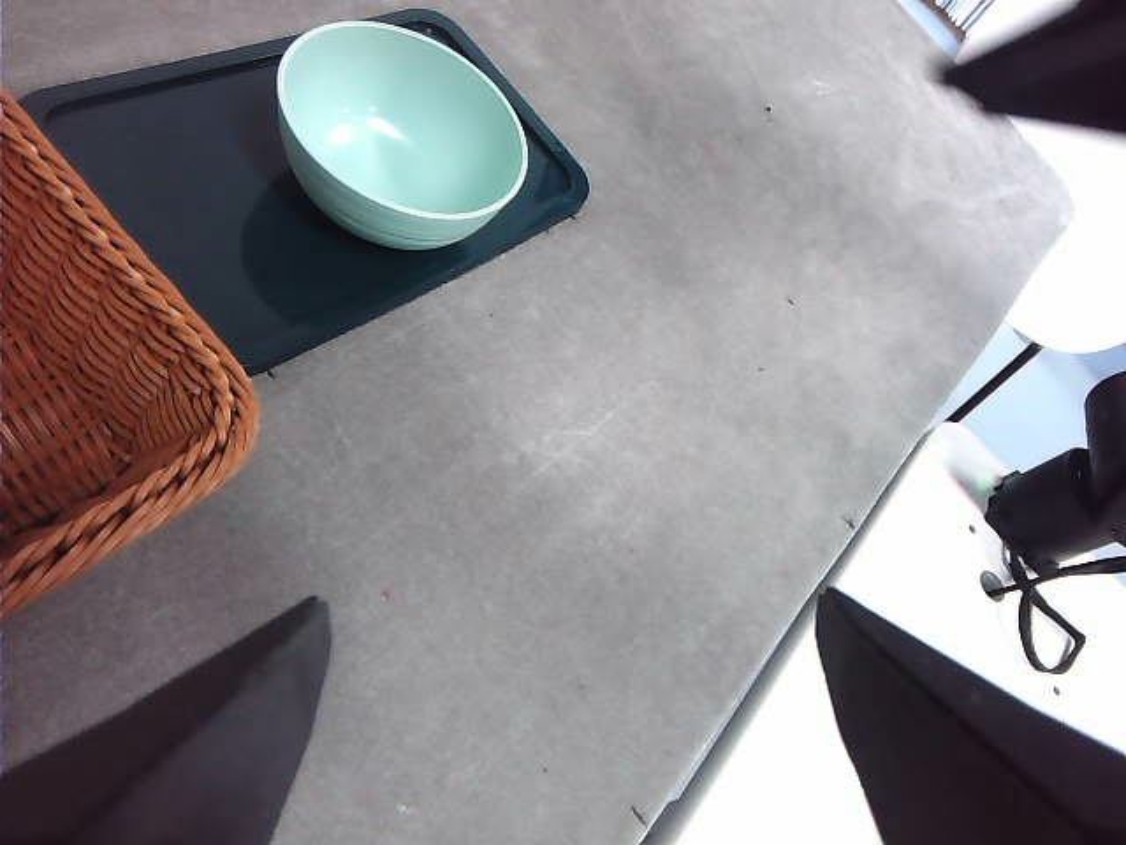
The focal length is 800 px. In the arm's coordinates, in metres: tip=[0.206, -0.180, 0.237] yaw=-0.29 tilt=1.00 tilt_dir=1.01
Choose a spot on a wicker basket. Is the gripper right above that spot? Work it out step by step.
Wicker basket: at (127, 405)
Where the gripper would land: (350, 818)
Gap right in the image ~ -0.108 m
Gap up in the image ~ 0.128 m
Image right, in the arm's axes = (cos(yaw), sin(yaw)) = (cos(-0.29), sin(-0.29)) = (0.958, -0.286)
Image up, in the arm's axes = (-sin(yaw), cos(yaw)) = (0.286, 0.958)
Move = gap right * image right + gap up * image up = -0.108 * (0.958, -0.286) + 0.128 * (0.286, 0.958) = (-0.067, 0.154) m
Goal = tip + move = (0.206, -0.180) + (-0.067, 0.154) = (0.139, -0.026) m
Length of the move = sqrt((-0.067)**2 + 0.154**2) = 0.168 m
Lined up (within 0.02 m)? 0.168 >= 0.02, so no
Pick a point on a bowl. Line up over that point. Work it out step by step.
Bowl: at (405, 141)
Where the gripper would land: (350, 818)
Gap right in the image ~ -0.027 m (measured in the arm's xy plane; from this camera angle, the point appears right of the landing spot)
Gap up in the image ~ 0.334 m
Image right, in the arm's axes = (cos(yaw), sin(yaw)) = (cos(-0.29), sin(-0.29)) = (0.958, -0.286)
Image up, in the arm's axes = (-sin(yaw), cos(yaw)) = (0.286, 0.958)
Move = gap right * image right + gap up * image up = -0.027 * (0.958, -0.286) + 0.334 * (0.286, 0.958) = (0.070, 0.328) m
Goal = tip + move = (0.206, -0.180) + (0.070, 0.328) = (0.276, 0.148) m
Length of the move = sqrt(0.070**2 + 0.328**2) = 0.335 m
Already lined up (within 0.02 m)? 0.335 >= 0.02, so no
